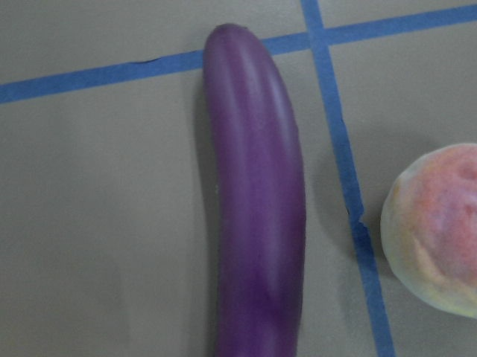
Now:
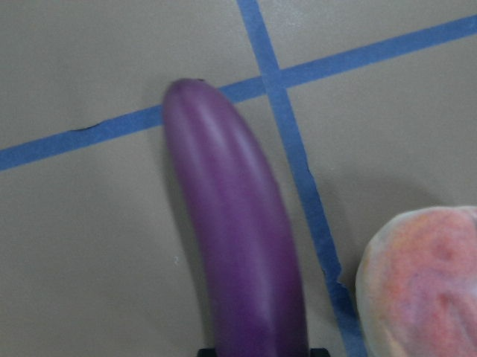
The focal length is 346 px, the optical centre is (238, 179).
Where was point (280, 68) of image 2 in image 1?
[325, 27]
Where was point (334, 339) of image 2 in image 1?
[353, 272]
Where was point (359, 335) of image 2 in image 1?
[375, 271]
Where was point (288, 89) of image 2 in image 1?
[330, 46]
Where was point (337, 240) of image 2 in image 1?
[363, 184]
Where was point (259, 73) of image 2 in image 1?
[306, 29]
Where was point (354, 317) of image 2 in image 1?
[372, 254]
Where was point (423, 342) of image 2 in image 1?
[449, 246]
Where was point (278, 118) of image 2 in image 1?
[319, 71]
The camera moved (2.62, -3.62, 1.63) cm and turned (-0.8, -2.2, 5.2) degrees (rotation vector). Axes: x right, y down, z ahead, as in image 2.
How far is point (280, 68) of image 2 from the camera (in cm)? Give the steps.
Match in image 1: (325, 27)
Lens distortion: small
With the camera's turn undone = (325, 27) rotated by (0.8, 2.2, -5.2) degrees = (325, 12)
Disparity in y = 12 − 68 = -56 px
Pixels from centre = 12 − 179 = -167 px
Depth = (focal length × move down − pixels from centre × move ahead) ÷ disparity = (346 × (-3.62) − (-167) × 1.63) ÷ (-56) = (-1252.52 − (-272.21)) ÷ (-56) = -980.31 ÷ (-56) = 17.5 cm
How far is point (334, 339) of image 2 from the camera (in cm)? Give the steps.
Match in image 1: (353, 272)
Lens distortion: small
With the camera's turn undone = (353, 272) rotated by (0.8, 2.2, -5.2) degrees = (375, 257)
Disparity in y = 257 − 339 = -82 px
Pixels from centre = 257 − 179 = 78 px
Depth = (focal length × move down − pixels from centre × move ahead) ÷ disparity = (346 × (-3.62) − 78 × 1.63) ÷ (-82) = (-1252.52 − 127.14) ÷ (-82) = -1379.66 ÷ (-82) = 16.8 cm
